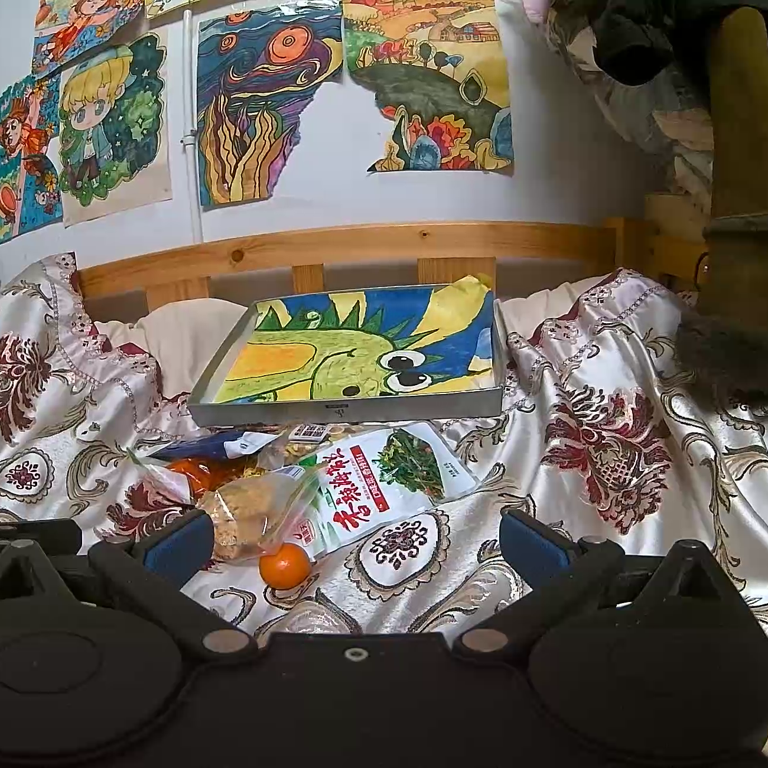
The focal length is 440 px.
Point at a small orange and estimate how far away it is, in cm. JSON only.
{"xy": [286, 565], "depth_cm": 26.4}
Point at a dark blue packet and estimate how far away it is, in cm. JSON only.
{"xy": [201, 445], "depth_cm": 40.1}
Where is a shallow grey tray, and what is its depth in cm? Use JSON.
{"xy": [345, 409], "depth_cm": 44.4}
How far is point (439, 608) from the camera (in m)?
0.211
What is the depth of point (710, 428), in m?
0.265
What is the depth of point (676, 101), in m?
0.296
